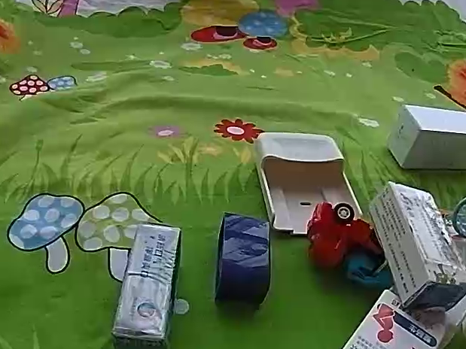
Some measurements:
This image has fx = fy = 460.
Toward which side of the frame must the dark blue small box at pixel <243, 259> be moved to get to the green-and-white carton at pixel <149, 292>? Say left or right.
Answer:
left
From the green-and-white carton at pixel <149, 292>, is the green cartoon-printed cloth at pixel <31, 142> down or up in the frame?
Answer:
up
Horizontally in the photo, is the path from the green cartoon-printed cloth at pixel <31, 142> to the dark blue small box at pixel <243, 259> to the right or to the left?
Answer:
right
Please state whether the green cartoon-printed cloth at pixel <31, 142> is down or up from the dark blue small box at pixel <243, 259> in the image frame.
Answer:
up
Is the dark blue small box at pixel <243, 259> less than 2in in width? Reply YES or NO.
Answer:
YES
